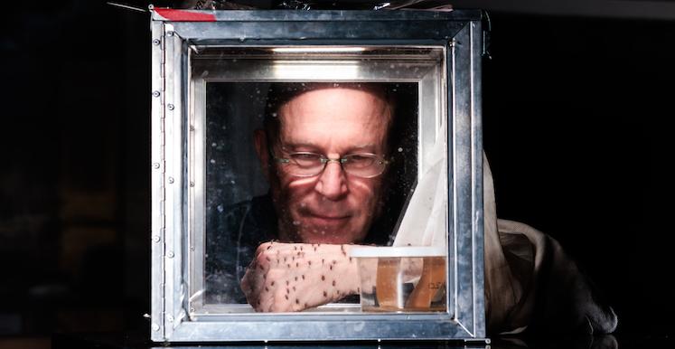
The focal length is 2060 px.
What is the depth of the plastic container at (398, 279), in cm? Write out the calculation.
Endpoints: (349, 254), (446, 254)
True size ≈ 11.1 cm
Size in the image = 446 - 349 = 97 px
Distance = focal length * true size / size in the image = 2060 * 11.1 / 97 = 235.7 cm
